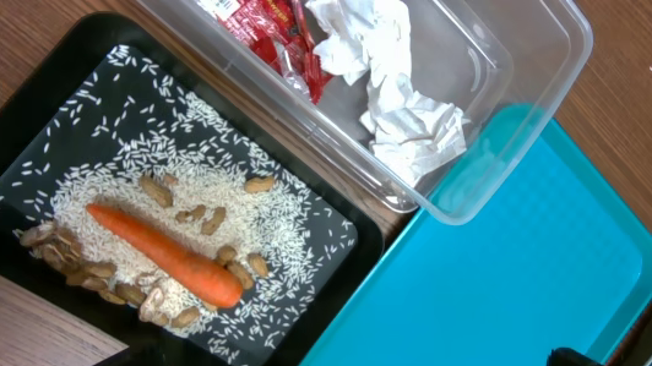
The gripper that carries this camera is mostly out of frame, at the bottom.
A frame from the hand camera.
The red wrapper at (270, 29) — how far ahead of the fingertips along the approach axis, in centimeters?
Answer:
26.8 cm
